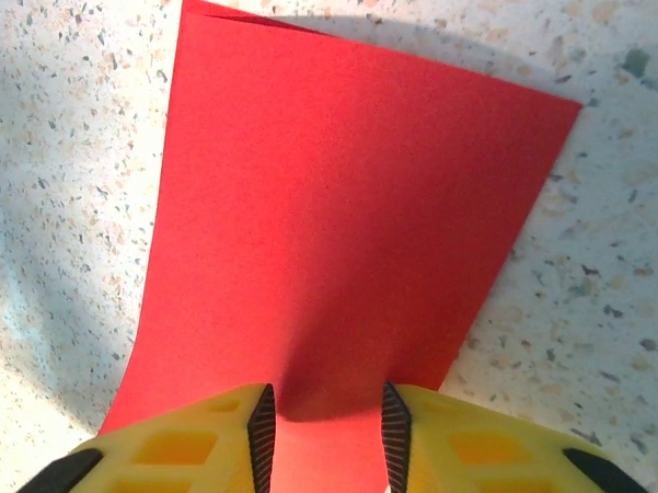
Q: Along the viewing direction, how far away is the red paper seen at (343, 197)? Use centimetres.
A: 9.5 centimetres.
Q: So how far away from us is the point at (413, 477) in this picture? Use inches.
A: Estimated at 2.6 inches.
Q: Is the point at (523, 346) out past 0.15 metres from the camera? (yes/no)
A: No.
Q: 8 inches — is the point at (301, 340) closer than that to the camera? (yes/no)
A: Yes.
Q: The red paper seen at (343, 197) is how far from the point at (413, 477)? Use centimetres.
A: roughly 5.6 centimetres
